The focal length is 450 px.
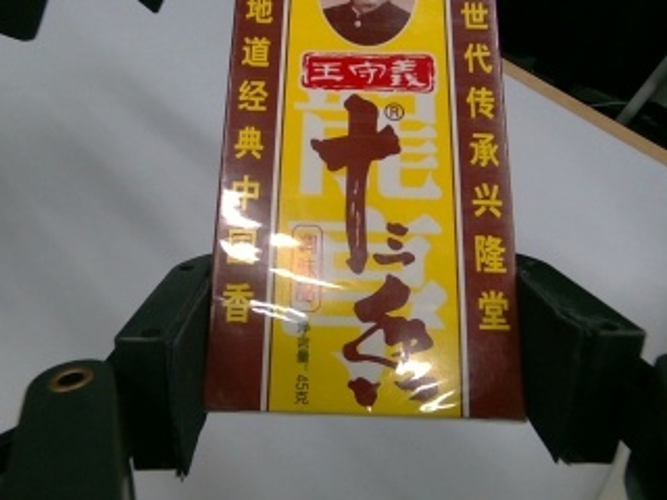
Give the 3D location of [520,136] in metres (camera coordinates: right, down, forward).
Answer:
(0.153, -0.093, 0.377)

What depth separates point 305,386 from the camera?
7.5 cm

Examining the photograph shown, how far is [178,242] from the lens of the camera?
0.241 meters

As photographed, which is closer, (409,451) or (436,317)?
(436,317)

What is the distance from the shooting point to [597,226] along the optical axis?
0.323 m

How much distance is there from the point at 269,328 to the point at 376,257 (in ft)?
0.072

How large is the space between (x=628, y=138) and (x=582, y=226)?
0.193 m

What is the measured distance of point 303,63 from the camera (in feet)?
0.296

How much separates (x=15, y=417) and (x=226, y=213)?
0.158 meters

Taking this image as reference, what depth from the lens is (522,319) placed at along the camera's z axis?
0.078 m

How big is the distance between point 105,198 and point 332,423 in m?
0.173

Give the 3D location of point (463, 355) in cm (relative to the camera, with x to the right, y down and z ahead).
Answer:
(2.2, 1.8, 7.6)

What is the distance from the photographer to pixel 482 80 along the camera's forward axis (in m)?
0.089

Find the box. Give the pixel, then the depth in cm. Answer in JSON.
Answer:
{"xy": [357, 209], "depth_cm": 8.2}

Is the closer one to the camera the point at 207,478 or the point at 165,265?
the point at 207,478

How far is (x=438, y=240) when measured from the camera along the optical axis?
3.19 inches

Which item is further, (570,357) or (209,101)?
(209,101)

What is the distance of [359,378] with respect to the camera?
0.247ft
